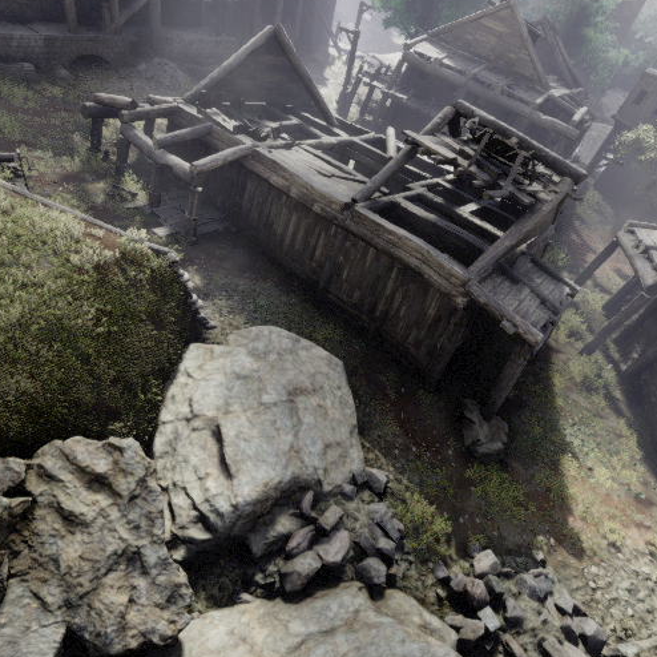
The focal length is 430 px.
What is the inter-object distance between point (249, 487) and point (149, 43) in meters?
27.6

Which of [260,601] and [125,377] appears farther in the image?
[125,377]

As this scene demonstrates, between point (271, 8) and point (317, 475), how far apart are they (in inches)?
1499

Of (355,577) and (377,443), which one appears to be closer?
(355,577)

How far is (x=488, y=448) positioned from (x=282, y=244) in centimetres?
992

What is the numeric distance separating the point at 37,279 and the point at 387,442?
9.08 m

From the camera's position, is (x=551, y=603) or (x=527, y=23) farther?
(x=527, y=23)

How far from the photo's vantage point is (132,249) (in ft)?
32.0

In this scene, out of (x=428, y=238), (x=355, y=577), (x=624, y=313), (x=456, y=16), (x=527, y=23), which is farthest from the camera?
(x=456, y=16)

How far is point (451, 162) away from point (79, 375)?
11.9 m

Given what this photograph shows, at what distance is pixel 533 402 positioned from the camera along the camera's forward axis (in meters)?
14.8

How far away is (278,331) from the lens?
1174 centimetres

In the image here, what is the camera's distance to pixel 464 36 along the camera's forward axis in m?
27.1

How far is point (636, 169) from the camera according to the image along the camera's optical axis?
31387mm

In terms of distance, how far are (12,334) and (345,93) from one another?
29.5 meters

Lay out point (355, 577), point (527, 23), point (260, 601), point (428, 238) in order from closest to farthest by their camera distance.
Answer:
point (260, 601) → point (355, 577) → point (428, 238) → point (527, 23)

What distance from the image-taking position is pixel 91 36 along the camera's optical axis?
72.8ft

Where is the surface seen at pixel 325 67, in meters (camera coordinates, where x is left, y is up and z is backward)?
(0.30, 21.90, -36.52)

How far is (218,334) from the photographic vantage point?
41.9 feet

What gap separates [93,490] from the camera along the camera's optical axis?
6887mm

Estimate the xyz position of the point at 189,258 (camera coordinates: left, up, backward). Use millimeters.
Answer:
(4943, 2454, -15174)

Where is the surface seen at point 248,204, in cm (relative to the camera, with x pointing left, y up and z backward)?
(309, 473, -1643)

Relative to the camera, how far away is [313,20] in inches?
1412
